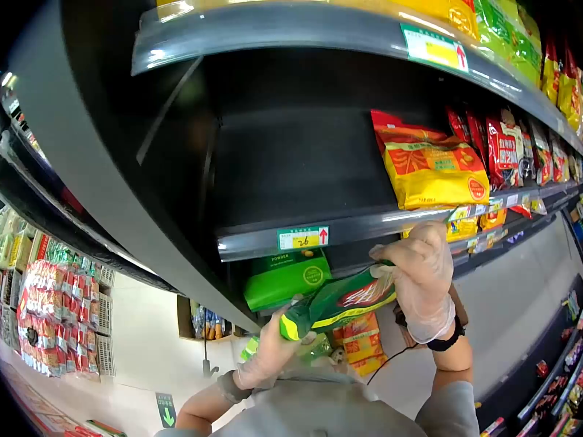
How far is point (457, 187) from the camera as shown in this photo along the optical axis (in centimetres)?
35.0

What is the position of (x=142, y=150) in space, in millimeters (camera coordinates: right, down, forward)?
(-219, -99, 264)

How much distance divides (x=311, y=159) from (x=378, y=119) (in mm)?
246

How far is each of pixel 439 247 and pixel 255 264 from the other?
50.2 cm

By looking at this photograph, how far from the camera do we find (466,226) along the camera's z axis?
2.191 ft

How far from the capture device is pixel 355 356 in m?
1.11

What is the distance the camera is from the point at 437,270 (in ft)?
0.50

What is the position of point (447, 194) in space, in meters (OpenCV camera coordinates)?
(0.296, -0.048, 0.352)

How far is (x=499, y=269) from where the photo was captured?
118.5 cm

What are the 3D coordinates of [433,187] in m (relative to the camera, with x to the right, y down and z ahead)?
(0.267, -0.059, 0.361)

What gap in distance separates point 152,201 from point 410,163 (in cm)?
60.7

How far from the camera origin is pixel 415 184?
14.57 inches

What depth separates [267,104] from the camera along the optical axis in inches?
21.26

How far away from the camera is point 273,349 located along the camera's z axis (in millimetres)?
302

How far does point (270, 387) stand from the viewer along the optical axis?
0.32m

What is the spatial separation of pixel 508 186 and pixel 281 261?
712mm
